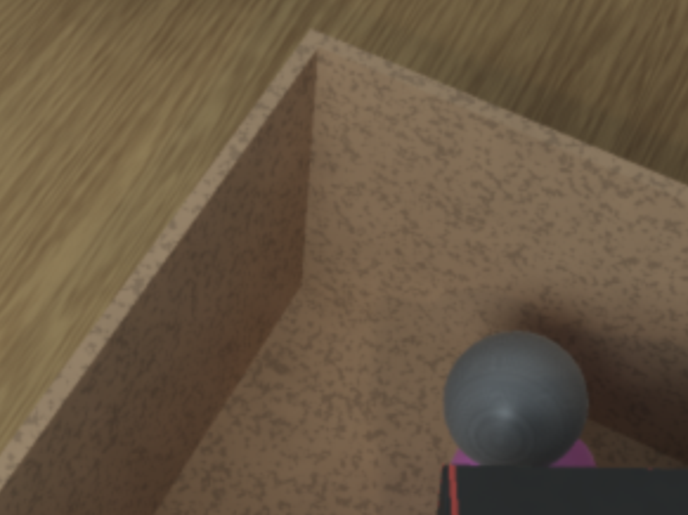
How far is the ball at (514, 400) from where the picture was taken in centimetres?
about 47.3 cm
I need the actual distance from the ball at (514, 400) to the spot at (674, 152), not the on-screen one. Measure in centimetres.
about 28.1 cm
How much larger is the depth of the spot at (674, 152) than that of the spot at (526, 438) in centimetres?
about 23.0 cm
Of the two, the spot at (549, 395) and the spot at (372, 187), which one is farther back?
the spot at (372, 187)
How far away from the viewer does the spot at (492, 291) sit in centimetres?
about 56.4 cm
